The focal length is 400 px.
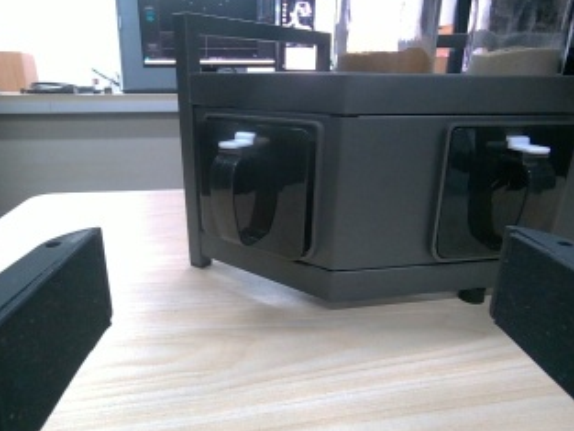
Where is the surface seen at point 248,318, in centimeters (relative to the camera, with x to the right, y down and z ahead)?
(-2.2, 5.8, 22.6)

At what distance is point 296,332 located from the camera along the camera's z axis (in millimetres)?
214

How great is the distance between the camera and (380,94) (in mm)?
200

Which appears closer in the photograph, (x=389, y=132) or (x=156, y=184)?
(x=389, y=132)

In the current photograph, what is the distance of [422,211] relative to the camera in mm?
227

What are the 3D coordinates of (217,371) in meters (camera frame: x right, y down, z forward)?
(-0.032, 0.071, 0.180)

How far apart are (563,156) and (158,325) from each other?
254 millimetres

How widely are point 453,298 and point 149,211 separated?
0.31 meters

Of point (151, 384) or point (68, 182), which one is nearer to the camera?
point (151, 384)

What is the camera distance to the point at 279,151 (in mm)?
214

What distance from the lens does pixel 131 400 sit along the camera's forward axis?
15.8cm

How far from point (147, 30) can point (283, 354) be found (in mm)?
1844

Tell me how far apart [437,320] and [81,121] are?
1.50m

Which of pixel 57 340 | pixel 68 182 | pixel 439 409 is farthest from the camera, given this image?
pixel 68 182

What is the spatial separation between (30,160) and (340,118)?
5.087ft

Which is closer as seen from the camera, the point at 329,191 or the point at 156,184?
the point at 329,191

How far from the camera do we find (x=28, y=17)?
3.23 meters

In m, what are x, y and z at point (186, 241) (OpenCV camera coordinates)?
(-0.089, 0.022, 0.345)

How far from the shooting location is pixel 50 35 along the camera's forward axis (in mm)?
3288

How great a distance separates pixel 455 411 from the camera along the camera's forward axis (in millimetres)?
163

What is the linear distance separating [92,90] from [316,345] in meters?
1.61

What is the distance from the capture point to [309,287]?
0.759ft

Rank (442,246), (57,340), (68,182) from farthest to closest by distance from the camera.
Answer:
(68,182) → (442,246) → (57,340)
